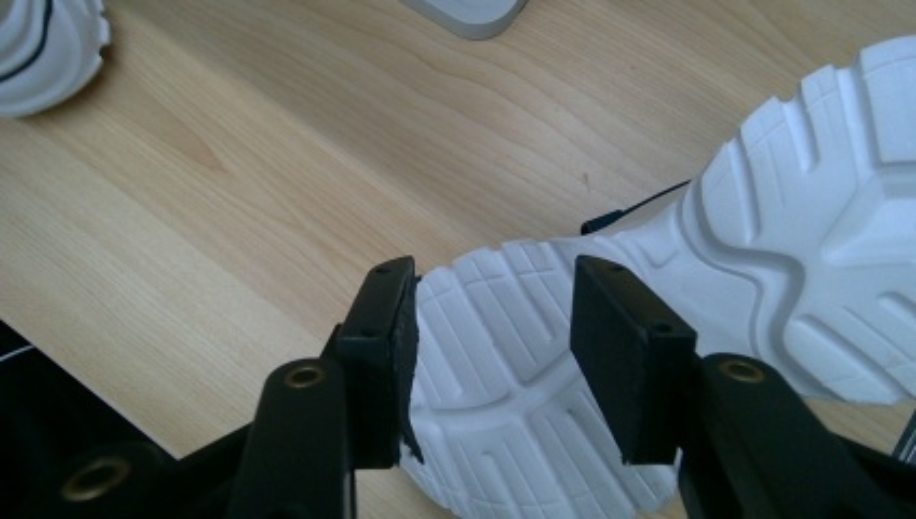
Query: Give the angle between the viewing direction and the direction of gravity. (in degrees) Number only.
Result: 10
